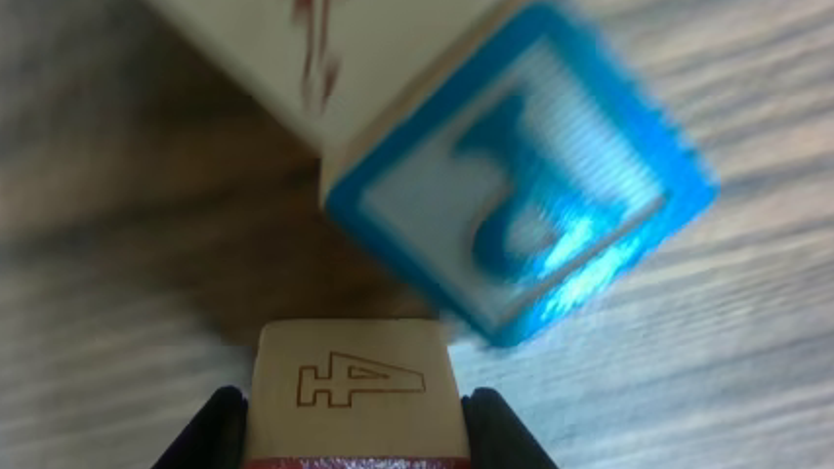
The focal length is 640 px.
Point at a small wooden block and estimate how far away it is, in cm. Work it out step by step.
Location: (356, 468)
Endpoints: (247, 434), (465, 434)
Size in pixels = 465 - 247 = 218 px
Real size ≈ 2.7 cm
Distance = focal length × real size / size in pixels = 640 × 2.7 / 218 = 7.9 cm
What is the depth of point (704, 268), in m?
0.10
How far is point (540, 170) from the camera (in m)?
0.06
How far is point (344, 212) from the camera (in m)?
0.07
